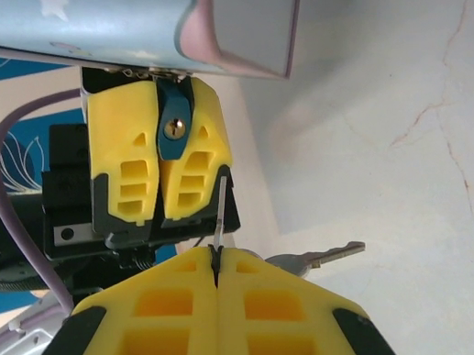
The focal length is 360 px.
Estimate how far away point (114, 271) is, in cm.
27.3
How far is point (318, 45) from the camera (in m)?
0.237
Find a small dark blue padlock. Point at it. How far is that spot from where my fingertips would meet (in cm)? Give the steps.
Where the fingertips would meet: pixel (218, 266), depth ≈ 9.4 cm
Small dark blue padlock: pixel (176, 112), depth ≈ 12.7 cm
Forward = object depth - fingertip depth = 12.7 - 9.4 = 3.3 cm
Right of the fingertips ≈ -1.4 cm
Down from the fingertips ≈ -4.2 cm
Total distance = √(forward² + right² + down²) = √(3.3² + (-1.4)² + (-4.2)²) = 5.5 cm
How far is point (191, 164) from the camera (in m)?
0.148
